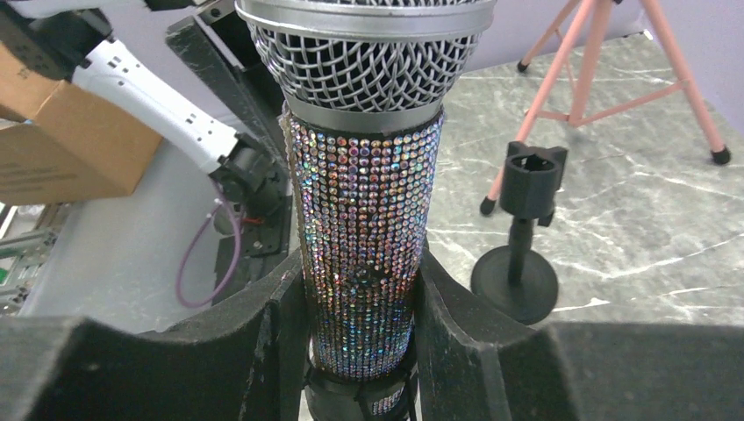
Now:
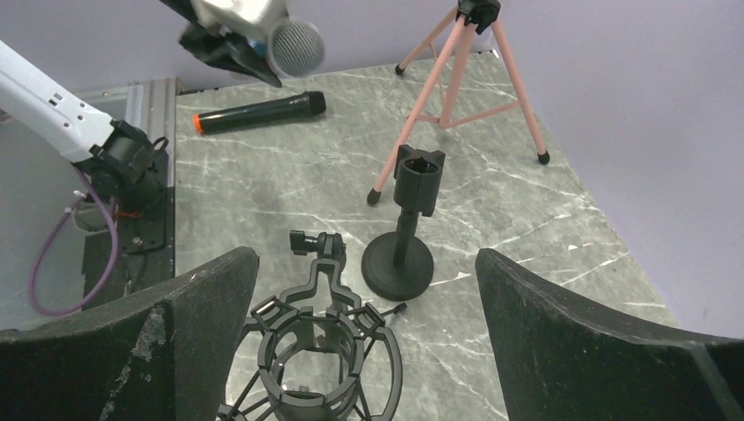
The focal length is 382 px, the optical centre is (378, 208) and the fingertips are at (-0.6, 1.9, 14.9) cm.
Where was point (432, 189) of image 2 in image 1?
[547, 190]
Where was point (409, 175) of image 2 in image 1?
[516, 174]
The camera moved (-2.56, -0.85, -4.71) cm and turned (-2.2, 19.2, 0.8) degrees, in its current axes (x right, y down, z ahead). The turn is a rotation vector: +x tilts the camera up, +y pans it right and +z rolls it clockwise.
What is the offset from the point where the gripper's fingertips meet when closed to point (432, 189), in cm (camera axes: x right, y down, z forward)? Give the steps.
Match in image 1: (547, 190)
Lens distortion: small
With the camera's turn undone = (547, 190) rotated by (2.2, -19.2, -0.8) degrees = (409, 176)
Parallax in x = 409 − 432 = -23 px
Pixels from centre = 409 − 378 = 31 px
Depth = (focal length × move right − pixels from centre × move ahead) ÷ parallax = (382 × (-2.56) − 31 × (-4.71)) ÷ (-23) = (-977.92 − (-146.01)) ÷ (-23) = -831.91 ÷ (-23) = 36.2 cm
Right of the camera = (x − centre x) × depth ÷ focal length = (432 − 378) × 36.2 ÷ 382 = 5.1 cm
Down from the camera = (y − centre y) × depth ÷ focal length = (189 − 208) × 36.2 ÷ 382 = -1.8 cm
From the fingertips = (right, down, depth) − fingertips = (5.1, -1.8, 36.2) − (-0.6, 1.9, 14.9) = (5.7, -3.7, 21.3) cm
Would closing now pinch that exact spot? no
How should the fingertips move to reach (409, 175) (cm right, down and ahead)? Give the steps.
Match in image 1: (516, 174)
Lens distortion: small
With the camera's turn undone = (516, 174) rotated by (2.2, -19.2, -0.8) degrees = (382, 161)
Parallax in x = 382 − 409 = -27 px
Pixels from centre = 382 − 378 = 4 px
Depth = (focal length × move right − pixels from centre × move ahead) ÷ parallax = (382 × (-2.56) − 4 × (-4.71)) ÷ (-27) = (-977.92 − (-18.84)) ÷ (-27) = -959.08 ÷ (-27) = 35.5 cm
Right of the camera = (x − centre x) × depth ÷ focal length = (409 − 378) × 35.5 ÷ 382 = 2.9 cm
Down from the camera = (y − centre y) × depth ÷ focal length = (175 − 208) × 35.5 ÷ 382 = -3.1 cm
From the fingertips = (right, down, depth) − fingertips = (2.9, -3.1, 35.5) − (-0.6, 1.9, 14.9) = (3.5, -5.0, 20.6) cm
Would closing now pinch that exact spot? no
